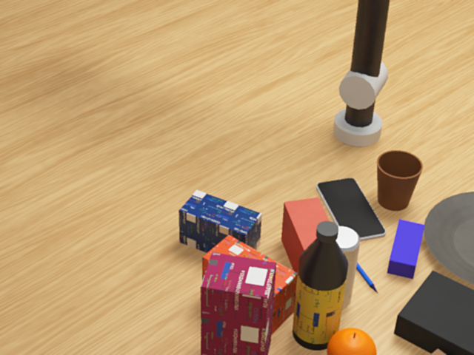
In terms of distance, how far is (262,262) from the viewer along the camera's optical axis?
1171mm

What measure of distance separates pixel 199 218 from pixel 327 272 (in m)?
0.284

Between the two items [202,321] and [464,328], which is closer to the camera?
[202,321]

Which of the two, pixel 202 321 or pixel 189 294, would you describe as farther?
pixel 189 294

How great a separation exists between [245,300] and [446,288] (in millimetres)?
356

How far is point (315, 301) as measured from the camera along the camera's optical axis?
1.203 metres

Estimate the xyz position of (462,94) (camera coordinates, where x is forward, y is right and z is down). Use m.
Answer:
(1.803, 0.470, -0.174)

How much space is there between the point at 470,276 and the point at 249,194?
0.407 metres

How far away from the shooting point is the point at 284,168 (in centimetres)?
159.9

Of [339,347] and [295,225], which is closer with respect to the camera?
[339,347]

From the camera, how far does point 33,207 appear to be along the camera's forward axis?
1499 millimetres

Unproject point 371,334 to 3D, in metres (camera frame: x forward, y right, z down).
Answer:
(1.295, 0.201, 0.236)

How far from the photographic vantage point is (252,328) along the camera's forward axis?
3.820 feet

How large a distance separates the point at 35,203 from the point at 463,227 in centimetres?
74.0

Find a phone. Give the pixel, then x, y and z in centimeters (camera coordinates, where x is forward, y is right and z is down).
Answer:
[350, 208], at (150.4, 19.8, 5.3)

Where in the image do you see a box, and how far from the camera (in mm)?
[237, 305], 1142 mm

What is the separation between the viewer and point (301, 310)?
48.54 inches

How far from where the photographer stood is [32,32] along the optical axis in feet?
6.421

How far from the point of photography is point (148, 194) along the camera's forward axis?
1.533 m
